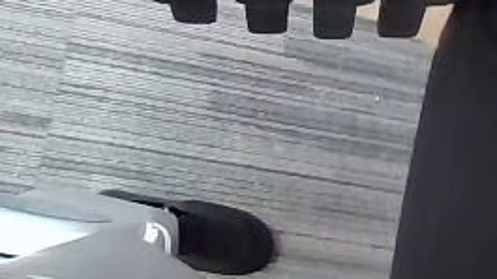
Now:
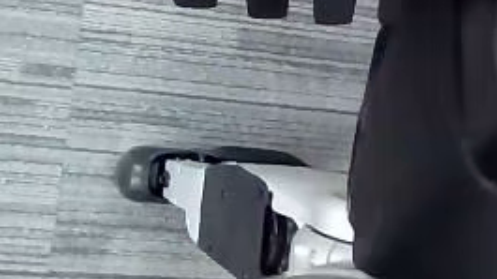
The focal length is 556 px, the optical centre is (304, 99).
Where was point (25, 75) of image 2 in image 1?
[1, 123]
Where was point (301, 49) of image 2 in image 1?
[268, 113]
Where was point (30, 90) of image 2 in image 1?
[5, 138]
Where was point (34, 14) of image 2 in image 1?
[16, 65]
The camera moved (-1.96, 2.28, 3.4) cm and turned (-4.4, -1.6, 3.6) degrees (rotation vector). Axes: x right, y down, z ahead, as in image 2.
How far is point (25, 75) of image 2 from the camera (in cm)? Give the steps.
In image 1: (1, 123)
Lens distortion: small
Without the rotation = (1, 123) rotated by (4.4, 1.6, -3.6) degrees = (22, 98)
Disparity in y = 98 - 75 = 23 px
Pixels from centre = 98 - 99 = -1 px
Depth = (focal length × move down - pixels from centre × move ahead) / disparity = (556 × 2.28 - (-1) × 3.4) / 23 = (1267.68 - (-3.4)) / 23 = 1271.08 / 23 = 55.3 cm
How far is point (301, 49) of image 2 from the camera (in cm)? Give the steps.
In image 1: (268, 113)
Lens distortion: small
Without the rotation = (268, 113) rotated by (4.4, 1.6, -3.6) degrees = (283, 72)
Disparity in y = 72 - 49 = 23 px
Pixels from centre = 72 - 99 = -27 px
Depth = (focal length × move down - pixels from centre × move ahead) / disparity = (556 × 2.28 - (-27) × 3.4) / 23 = (1267.68 - (-91.8)) / 23 = 1359.48 / 23 = 59.1 cm
